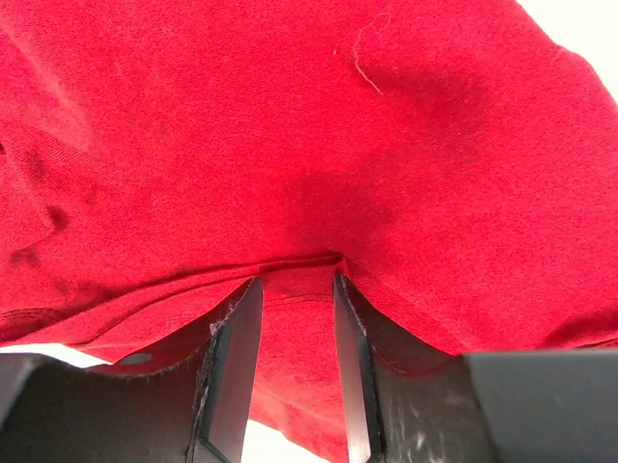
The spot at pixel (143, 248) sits 14.5 cm from the camera.
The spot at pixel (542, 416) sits 3.1 cm from the camera.
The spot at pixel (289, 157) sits 12.0 cm from the camera.
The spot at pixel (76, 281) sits 15.4 cm from the camera.
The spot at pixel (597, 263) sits 13.5 cm from the camera.
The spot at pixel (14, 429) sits 3.1 cm from the camera.
